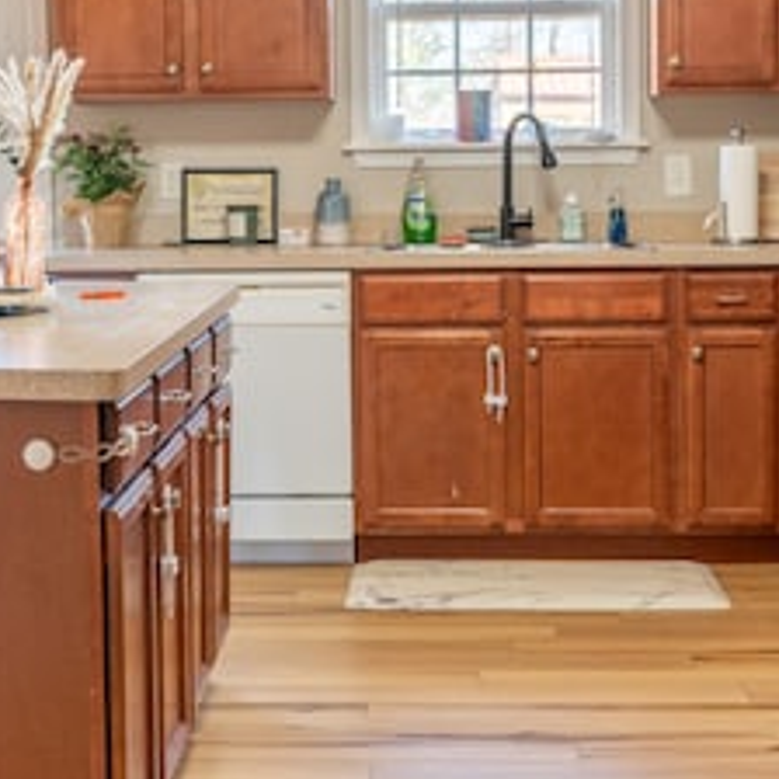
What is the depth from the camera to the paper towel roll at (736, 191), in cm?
434.4
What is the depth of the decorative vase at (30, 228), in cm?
259.4
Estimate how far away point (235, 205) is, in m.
4.562
